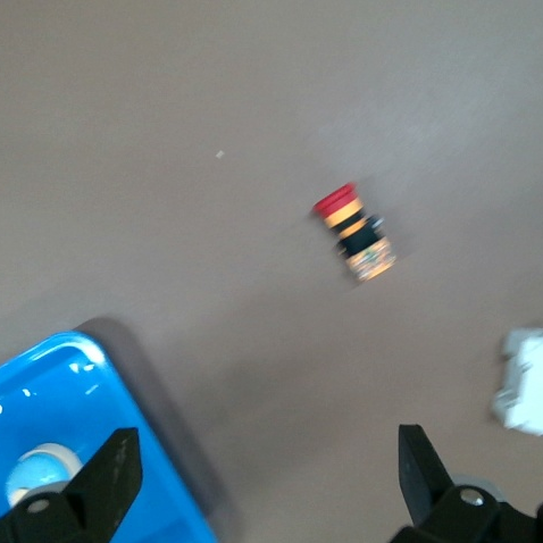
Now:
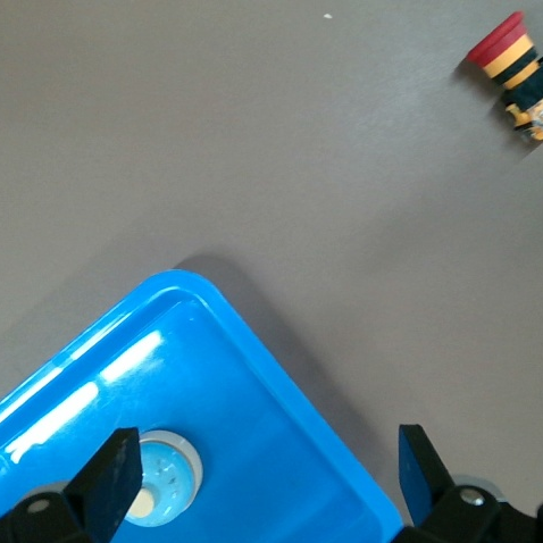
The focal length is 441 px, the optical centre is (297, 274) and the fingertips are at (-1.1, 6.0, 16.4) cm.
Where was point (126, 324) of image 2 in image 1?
[28, 367]
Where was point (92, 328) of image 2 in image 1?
[1, 368]
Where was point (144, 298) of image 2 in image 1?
[49, 347]
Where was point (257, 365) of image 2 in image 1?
[122, 411]
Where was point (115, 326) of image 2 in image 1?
[20, 368]
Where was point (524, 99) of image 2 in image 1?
[352, 247]
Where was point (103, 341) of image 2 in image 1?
[8, 379]
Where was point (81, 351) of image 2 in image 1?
out of view
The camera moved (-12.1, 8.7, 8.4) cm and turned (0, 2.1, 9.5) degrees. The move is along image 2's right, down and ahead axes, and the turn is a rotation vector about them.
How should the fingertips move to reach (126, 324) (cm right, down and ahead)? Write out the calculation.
Match in image 1: (28, 367)
Lens distortion: small
Without the rotation = (28, 367) rotated by (0, -2.1, -9.5) degrees = (25, 415)
Disparity in x = 25 - 126 = -101 px
Pixels from centre = 25 - 297 = -272 px
Depth = (focal length * move right - pixels from centre * move ahead) / disparity = (441 * (-12.1) - (-272) * 8.4) / (-101) = (-5336.1 - (-2284.8)) / (-101) = -3051.3 / (-101) = 30.2 cm
Right of the camera = (x - centre x) * depth / focal length = (126 - 297) * 30.2 / 441 = -11.7 cm
Down from the camera = (y - centre y) * depth / focal length = (324 - 274) * 30.2 / 441 = 3.4 cm
Offset = (right, down, depth) - fingertips = (-11.7, 3.4, 30.2) - (-1.1, 6.0, 16.4) = (-10.6, -2.6, 13.8) cm
Between the fingers? no
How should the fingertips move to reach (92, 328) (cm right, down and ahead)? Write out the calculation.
Match in image 1: (1, 368)
Lens distortion: small
Without the rotation = (1, 368) rotated by (0, -2.1, -9.5) degrees = (-3, 420)
Disparity in x = -3 - 92 = -95 px
Pixels from centre = -3 - 297 = -300 px
Depth = (focal length * move right - pixels from centre * move ahead) / disparity = (441 * (-12.1) - (-300) * 8.4) / (-95) = (-5336.1 - (-2520)) / (-95) = -2816.1 / (-95) = 29.6 cm
Right of the camera = (x - centre x) * depth / focal length = (92 - 297) * 29.6 / 441 = -13.8 cm
Down from the camera = (y - centre y) * depth / focal length = (328 - 274) * 29.6 / 441 = 3.6 cm
Offset = (right, down, depth) - fingertips = (-13.8, 3.6, 29.6) - (-1.1, 6.0, 16.4) = (-12.7, -2.4, 13.2) cm
Between the fingers? no
